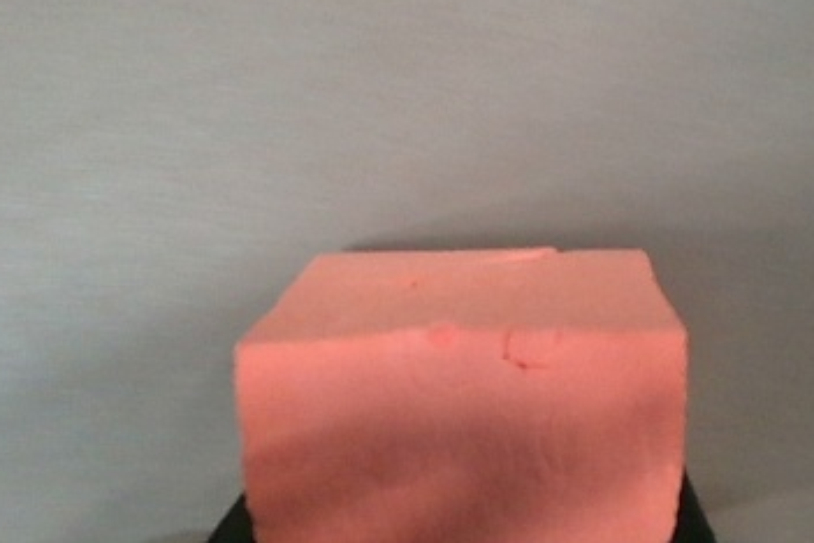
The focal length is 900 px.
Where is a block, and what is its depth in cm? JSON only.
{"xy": [462, 418], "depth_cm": 11.7}
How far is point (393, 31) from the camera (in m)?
0.172
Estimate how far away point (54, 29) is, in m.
0.175
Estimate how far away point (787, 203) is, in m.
0.171
